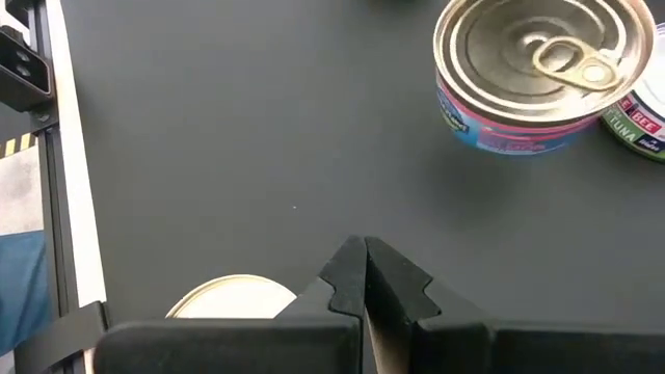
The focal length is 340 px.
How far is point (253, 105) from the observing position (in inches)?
10.34

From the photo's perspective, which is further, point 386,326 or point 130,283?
point 130,283

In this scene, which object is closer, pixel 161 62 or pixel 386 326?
pixel 386 326

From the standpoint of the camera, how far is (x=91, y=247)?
0.23m

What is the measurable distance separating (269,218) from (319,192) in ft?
0.12

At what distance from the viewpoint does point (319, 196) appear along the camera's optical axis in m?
0.22

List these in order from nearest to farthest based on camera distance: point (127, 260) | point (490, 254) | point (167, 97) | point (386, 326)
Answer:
point (386, 326), point (490, 254), point (127, 260), point (167, 97)

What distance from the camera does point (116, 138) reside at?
0.27m

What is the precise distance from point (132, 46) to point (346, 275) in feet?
1.09

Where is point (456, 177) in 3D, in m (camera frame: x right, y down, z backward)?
(0.079, -0.007, -0.218)

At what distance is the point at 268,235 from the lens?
21.8 cm

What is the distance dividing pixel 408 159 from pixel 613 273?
131 mm

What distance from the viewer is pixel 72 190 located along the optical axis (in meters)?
0.25

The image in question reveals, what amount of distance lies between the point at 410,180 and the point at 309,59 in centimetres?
13.4

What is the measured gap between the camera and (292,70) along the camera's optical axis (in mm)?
272

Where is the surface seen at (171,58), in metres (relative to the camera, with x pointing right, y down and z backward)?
(-0.143, -0.114, -0.294)

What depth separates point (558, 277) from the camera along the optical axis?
18.6 cm
